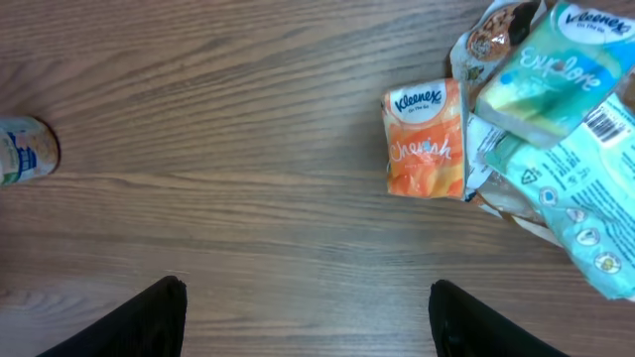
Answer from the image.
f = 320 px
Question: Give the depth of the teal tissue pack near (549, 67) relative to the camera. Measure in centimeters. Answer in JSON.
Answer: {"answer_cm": 17.2}

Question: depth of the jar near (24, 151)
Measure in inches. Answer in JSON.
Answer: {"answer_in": 12.3}

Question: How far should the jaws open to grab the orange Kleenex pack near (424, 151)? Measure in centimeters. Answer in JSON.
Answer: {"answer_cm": 4.8}

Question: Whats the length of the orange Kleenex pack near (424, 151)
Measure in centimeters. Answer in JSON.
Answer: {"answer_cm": 7.5}

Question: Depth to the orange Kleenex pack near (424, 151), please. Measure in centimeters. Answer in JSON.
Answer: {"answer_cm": 21.0}

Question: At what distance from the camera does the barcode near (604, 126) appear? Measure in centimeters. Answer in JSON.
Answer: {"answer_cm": 18.1}

